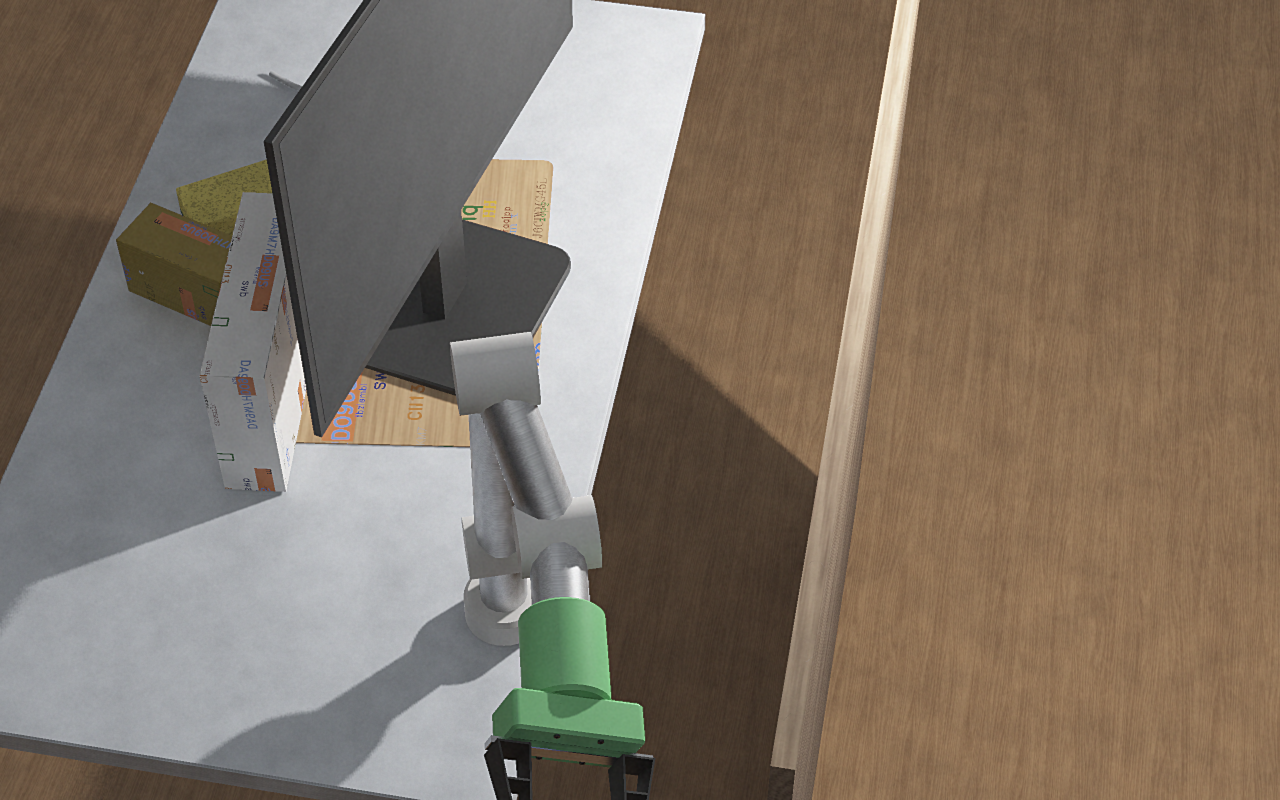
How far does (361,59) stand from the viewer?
190.7 cm

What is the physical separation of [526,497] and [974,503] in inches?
67.62

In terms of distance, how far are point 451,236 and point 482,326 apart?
10.4 centimetres

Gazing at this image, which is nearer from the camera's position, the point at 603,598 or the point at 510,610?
the point at 510,610

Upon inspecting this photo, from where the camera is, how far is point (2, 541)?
2170mm

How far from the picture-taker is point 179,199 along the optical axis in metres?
2.42

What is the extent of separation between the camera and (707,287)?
361.6 cm

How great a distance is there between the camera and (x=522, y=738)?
5.361 feet

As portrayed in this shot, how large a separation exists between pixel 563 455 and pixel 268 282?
0.33 meters

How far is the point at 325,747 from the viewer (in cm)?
202.8

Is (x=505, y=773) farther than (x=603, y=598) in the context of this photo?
No

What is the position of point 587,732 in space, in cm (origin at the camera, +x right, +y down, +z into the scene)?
(-3.8, 23.8, 163.9)

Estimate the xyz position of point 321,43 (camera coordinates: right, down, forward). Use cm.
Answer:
(-36.4, -40.7, 261.7)

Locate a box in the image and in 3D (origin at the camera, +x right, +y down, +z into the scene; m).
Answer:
(254, 357), at (-0.352, -0.039, 2.090)

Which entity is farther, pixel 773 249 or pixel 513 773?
pixel 773 249

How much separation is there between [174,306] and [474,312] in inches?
12.15

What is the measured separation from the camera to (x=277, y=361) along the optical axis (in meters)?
2.13

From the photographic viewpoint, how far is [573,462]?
7.324 feet
